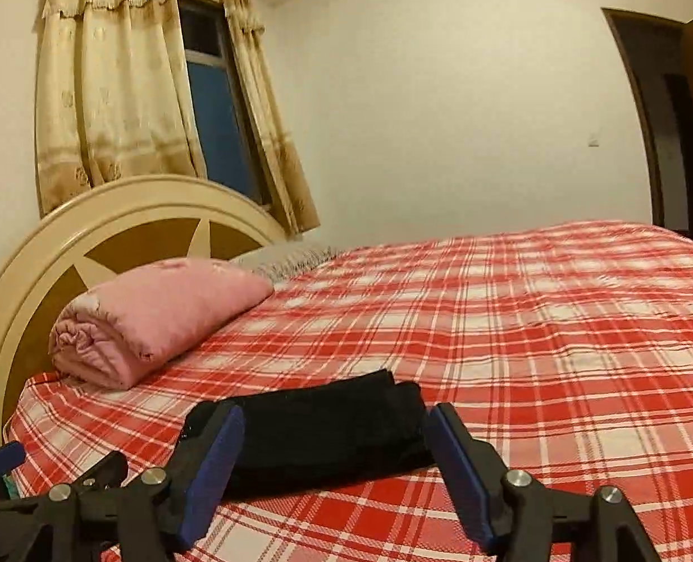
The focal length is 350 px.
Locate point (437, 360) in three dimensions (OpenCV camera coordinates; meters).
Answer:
(0.140, 0.119, 0.505)

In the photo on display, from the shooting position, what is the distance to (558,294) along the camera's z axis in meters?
0.61

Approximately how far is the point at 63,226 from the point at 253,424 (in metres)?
1.00

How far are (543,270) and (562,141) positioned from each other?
168.8cm

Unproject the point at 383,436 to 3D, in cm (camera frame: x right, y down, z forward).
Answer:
(3.6, 14.8, 30.6)

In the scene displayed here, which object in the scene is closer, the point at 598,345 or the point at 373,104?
the point at 598,345

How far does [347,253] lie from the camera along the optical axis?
158.8cm

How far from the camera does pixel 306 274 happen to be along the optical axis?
1269mm

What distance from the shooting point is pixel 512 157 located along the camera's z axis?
1.99m

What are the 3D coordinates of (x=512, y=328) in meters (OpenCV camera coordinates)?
(0.288, 0.076, 0.546)

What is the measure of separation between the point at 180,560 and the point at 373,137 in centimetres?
242.8

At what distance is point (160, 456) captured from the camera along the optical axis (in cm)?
37.2

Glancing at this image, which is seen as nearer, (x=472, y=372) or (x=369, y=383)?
(x=369, y=383)

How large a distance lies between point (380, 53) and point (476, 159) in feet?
3.41

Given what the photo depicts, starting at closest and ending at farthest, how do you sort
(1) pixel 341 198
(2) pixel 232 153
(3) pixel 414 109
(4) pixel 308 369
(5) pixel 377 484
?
1. (5) pixel 377 484
2. (4) pixel 308 369
3. (2) pixel 232 153
4. (3) pixel 414 109
5. (1) pixel 341 198

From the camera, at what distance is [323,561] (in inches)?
8.17

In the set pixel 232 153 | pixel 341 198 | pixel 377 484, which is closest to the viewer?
pixel 377 484

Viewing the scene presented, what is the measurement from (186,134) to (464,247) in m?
1.33

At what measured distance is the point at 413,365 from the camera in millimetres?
504

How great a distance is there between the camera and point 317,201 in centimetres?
247.3

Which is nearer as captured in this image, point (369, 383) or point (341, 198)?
point (369, 383)

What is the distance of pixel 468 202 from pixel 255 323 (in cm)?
178.6

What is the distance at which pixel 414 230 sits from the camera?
2.31 metres
